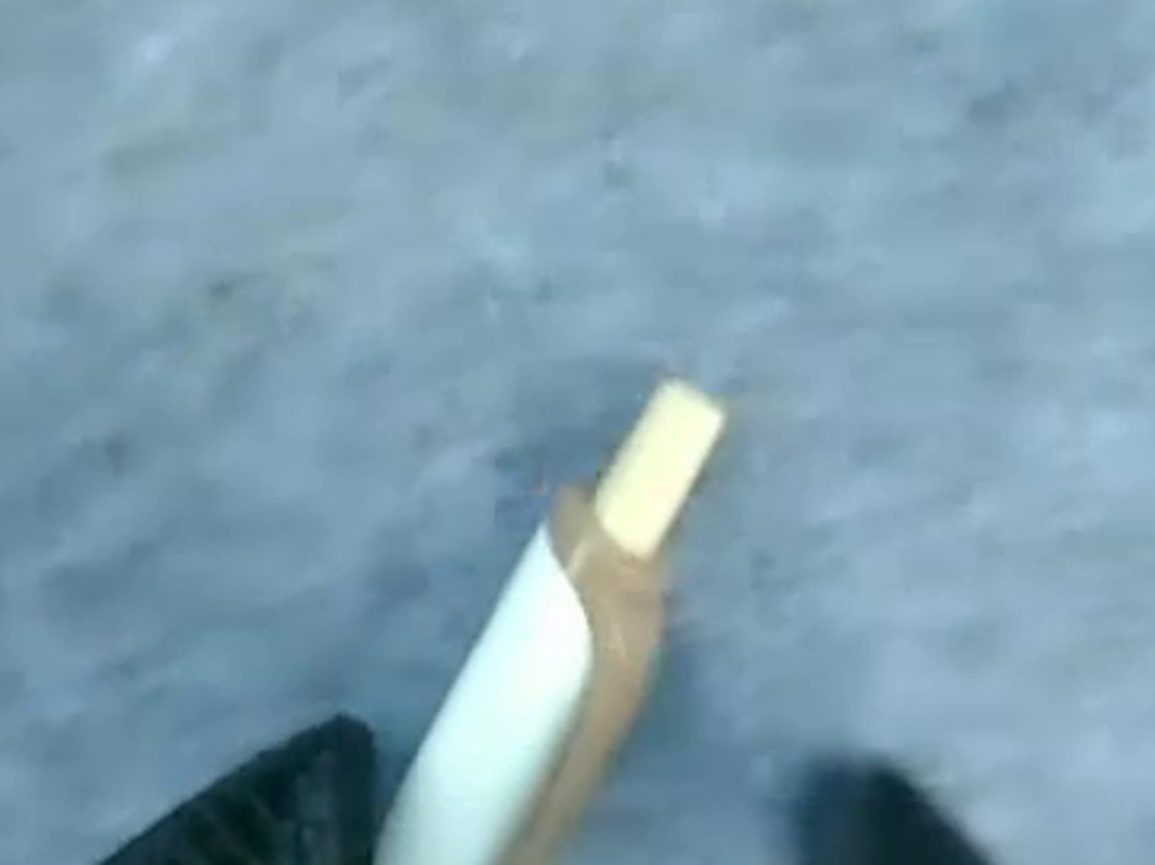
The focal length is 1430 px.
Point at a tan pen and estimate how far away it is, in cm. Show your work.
Pixel: (515, 691)
Endpoints: (402, 784), (552, 864)
Span in pixels = √((552 − 402)² + (864 − 784)²) = 170 px
True span ≈ 1.4 cm
Distance from the camera = focal length × true span ÷ span in pixels = 1430 × 1.4 ÷ 170 = 11.8 cm
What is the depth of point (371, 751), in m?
0.121
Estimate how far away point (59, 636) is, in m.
0.119
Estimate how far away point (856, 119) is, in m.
0.101
